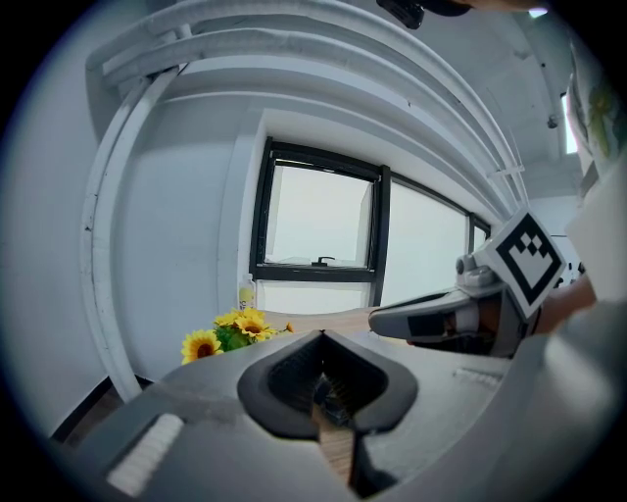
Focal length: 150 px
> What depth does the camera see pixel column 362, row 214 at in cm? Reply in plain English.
111.3cm from the camera.
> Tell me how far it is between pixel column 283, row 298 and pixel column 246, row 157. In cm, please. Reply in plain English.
Close to 86.9cm.
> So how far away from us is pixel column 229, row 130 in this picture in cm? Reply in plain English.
The camera is 56.4cm from pixel column 229, row 130.
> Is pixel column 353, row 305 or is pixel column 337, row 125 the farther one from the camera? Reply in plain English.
Pixel column 353, row 305, I'd say.
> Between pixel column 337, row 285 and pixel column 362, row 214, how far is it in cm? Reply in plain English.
About 59.0cm, straight-line.
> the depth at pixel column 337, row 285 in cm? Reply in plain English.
Approximately 107.5cm.
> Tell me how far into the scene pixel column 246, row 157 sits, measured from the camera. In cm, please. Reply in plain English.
Estimated at 58.3cm.
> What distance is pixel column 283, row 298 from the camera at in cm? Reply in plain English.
Roughly 98.6cm.
